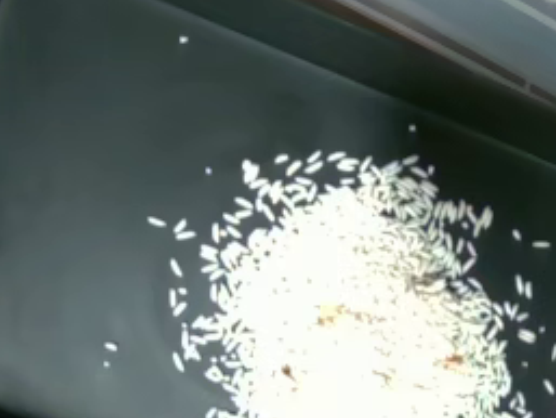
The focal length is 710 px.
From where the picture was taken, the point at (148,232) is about 269 mm away.
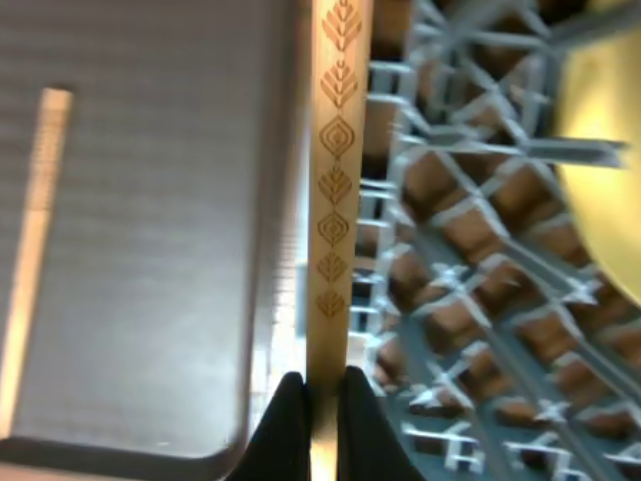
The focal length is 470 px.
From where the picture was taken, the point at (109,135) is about 268 mm away.
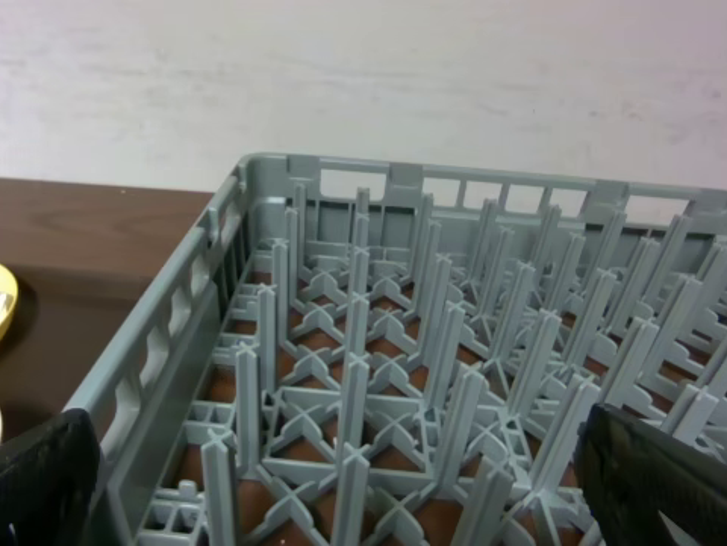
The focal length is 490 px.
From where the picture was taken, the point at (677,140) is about 589 mm away.
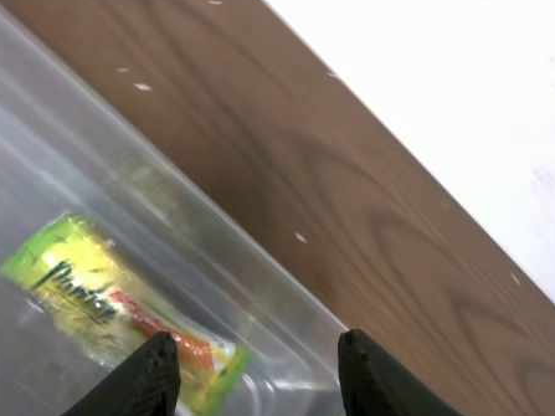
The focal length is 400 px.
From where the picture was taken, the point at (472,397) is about 347 mm away.
